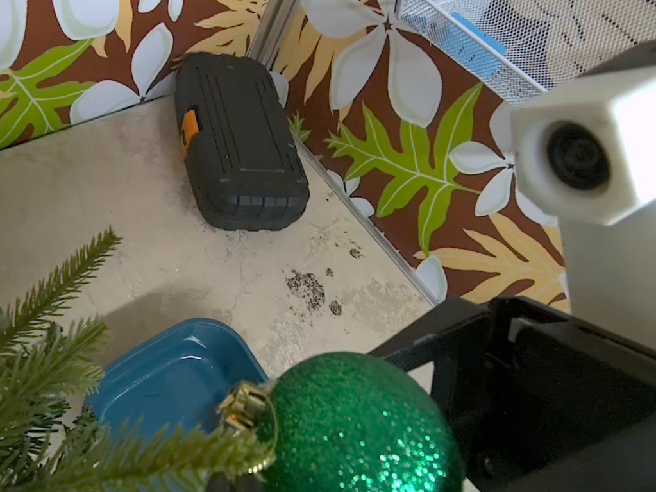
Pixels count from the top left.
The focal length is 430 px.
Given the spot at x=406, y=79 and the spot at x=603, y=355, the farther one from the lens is the spot at x=406, y=79.
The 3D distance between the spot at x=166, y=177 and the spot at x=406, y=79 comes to 349 mm.
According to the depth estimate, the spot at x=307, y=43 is 697 mm from the camera.
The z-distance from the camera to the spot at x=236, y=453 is 108 mm.
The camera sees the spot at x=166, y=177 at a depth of 535 mm.
